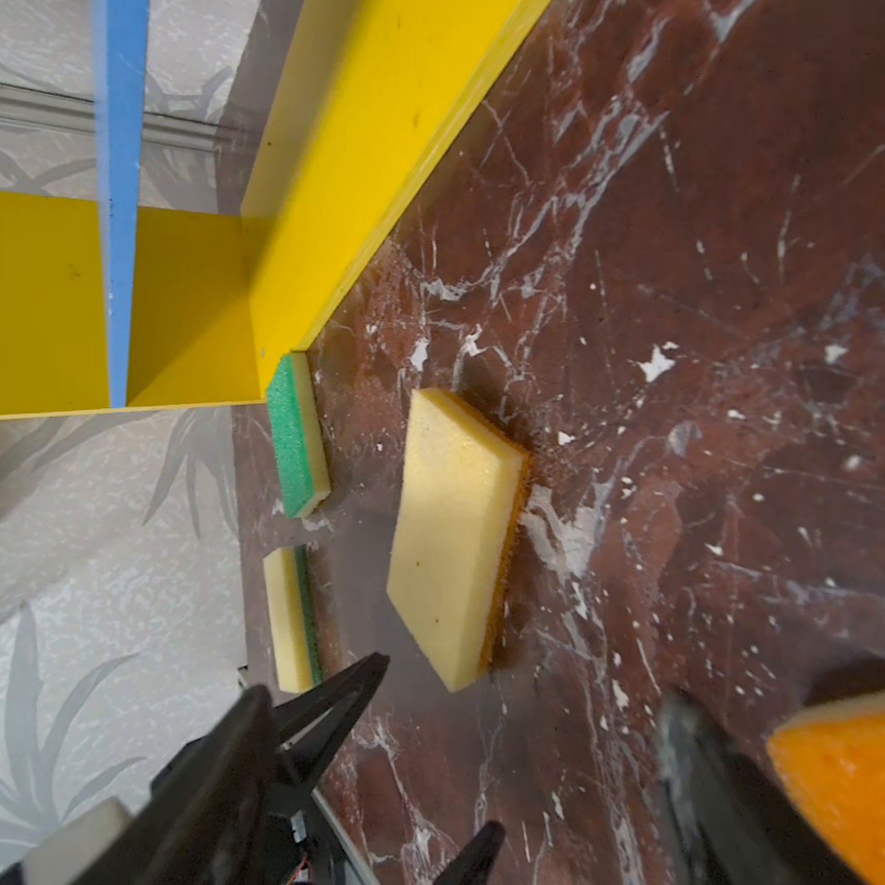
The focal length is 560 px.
(1) Going by the photo, to move the pale sponge @ (464, 475) to where the green sponge @ (293, 413) is, would you go right or left?
Solution: left
(2) Which way does the pale sponge @ (464, 475) need to move relative to the camera to reach the green sponge @ (293, 413), farther or closer?
Solution: farther
